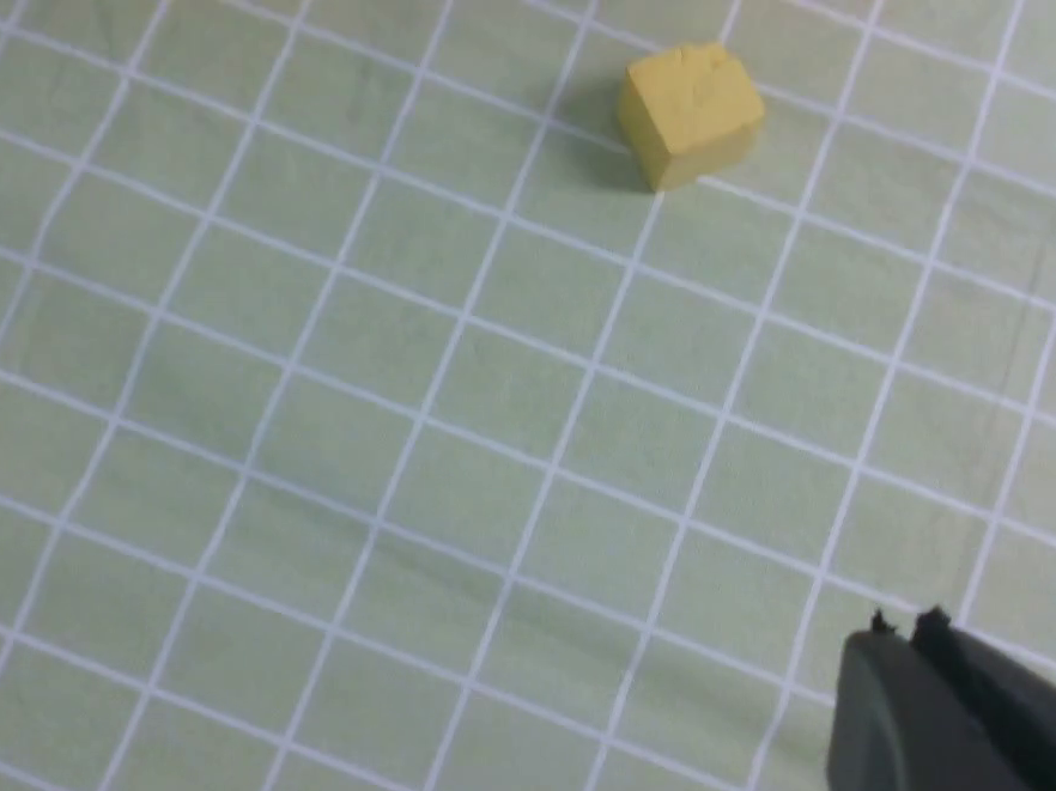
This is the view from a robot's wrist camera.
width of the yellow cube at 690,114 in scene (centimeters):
4.6
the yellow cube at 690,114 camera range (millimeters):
358
